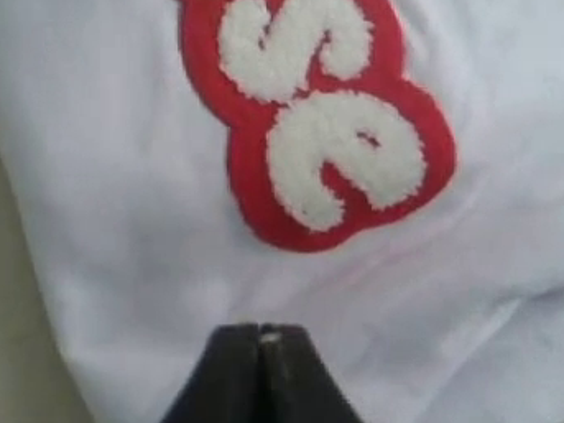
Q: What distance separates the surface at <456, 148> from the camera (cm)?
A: about 24.8 cm
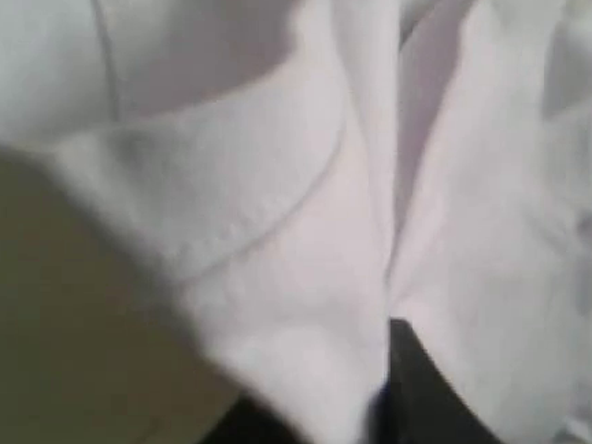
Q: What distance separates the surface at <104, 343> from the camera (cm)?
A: about 26.2 cm
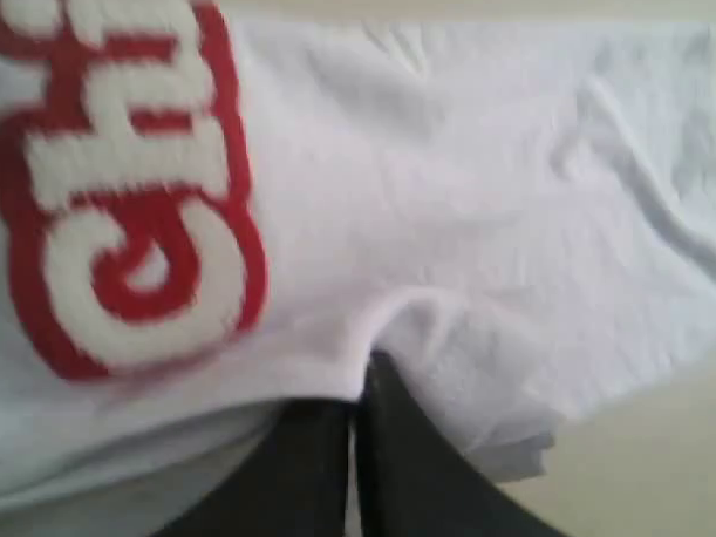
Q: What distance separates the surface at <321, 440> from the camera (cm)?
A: about 8.3 cm
